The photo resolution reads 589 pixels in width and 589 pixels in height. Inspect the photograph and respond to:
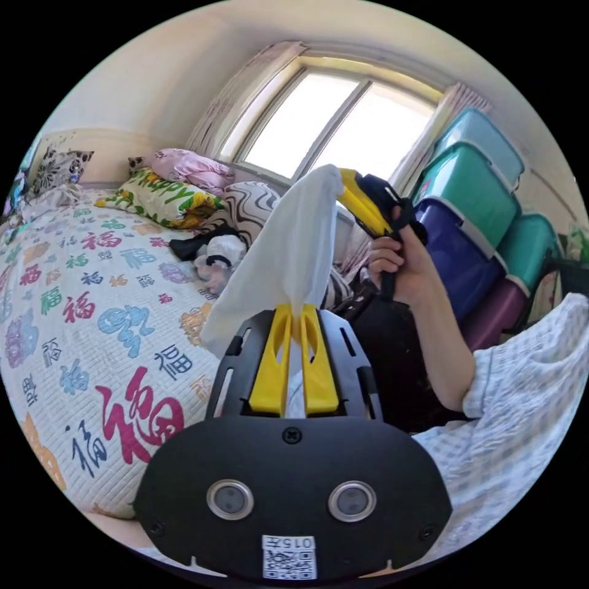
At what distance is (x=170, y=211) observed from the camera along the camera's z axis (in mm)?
806

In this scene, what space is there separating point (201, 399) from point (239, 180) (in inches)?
61.79

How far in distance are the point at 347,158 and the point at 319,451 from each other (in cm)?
165.8

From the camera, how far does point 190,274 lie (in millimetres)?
658

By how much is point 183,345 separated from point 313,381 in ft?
1.55

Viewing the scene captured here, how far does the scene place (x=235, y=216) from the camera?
82.4 cm

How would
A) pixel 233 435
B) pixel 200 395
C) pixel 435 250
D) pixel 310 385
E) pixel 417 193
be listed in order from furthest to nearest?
1. pixel 417 193
2. pixel 435 250
3. pixel 200 395
4. pixel 310 385
5. pixel 233 435

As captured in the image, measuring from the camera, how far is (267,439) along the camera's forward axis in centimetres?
4.4

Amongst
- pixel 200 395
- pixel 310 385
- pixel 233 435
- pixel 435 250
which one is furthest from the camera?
pixel 435 250

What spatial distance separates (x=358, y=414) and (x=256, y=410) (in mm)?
40

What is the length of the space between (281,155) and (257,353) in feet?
5.99

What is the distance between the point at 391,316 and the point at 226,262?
2.088ft

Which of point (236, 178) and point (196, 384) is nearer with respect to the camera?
point (196, 384)

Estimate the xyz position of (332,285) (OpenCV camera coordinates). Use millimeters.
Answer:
(135, -58, 650)

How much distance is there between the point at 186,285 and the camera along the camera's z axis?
59.1 centimetres

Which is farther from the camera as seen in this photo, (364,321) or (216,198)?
(216,198)

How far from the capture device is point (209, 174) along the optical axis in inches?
39.64

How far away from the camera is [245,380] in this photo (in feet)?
0.23

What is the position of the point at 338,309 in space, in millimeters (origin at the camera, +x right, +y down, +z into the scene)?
(156, 33, 628)

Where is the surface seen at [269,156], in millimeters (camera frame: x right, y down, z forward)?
(-265, -1400, 1310)

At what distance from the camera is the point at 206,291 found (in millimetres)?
639

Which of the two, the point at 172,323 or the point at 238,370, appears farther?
the point at 172,323

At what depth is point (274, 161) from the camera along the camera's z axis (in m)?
1.31
